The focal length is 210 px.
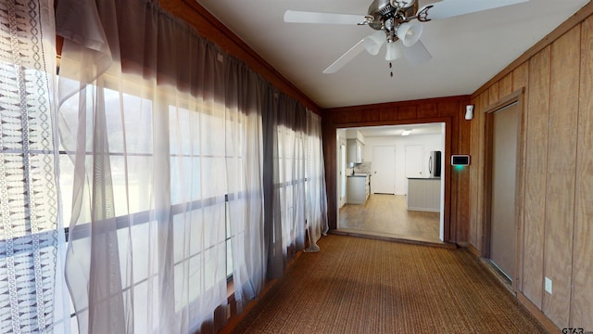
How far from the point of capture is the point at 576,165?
1519 mm

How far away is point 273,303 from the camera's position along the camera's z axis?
2.11 metres

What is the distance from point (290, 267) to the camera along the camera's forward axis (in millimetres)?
2805

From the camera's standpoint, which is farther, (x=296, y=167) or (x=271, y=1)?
(x=296, y=167)

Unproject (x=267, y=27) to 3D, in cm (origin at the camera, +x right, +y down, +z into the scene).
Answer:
(-22, -107, 165)

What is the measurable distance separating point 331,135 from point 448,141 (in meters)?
1.94

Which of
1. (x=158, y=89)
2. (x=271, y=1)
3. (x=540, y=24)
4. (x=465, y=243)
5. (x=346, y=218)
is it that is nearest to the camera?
(x=158, y=89)

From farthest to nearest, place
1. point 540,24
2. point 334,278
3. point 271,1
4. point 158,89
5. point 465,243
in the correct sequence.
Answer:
point 465,243, point 334,278, point 540,24, point 271,1, point 158,89

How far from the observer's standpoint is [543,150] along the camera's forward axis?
184 cm

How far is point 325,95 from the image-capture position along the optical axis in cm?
334

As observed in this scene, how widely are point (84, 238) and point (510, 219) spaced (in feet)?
12.0

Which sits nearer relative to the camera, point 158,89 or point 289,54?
point 158,89

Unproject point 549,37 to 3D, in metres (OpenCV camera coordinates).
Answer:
(2.05, -1.05, 1.74)

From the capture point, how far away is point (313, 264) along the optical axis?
288cm

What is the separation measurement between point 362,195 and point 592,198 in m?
5.21

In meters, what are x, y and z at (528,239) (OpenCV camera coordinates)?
(2.18, 0.68, 2.01)

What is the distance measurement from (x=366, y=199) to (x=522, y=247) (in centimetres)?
496

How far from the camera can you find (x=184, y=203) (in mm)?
1248

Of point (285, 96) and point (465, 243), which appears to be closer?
point (285, 96)

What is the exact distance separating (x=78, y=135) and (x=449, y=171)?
4.26m

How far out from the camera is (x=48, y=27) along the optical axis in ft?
2.38

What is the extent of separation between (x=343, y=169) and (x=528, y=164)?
437 cm

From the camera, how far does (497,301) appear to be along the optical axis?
6.95 ft
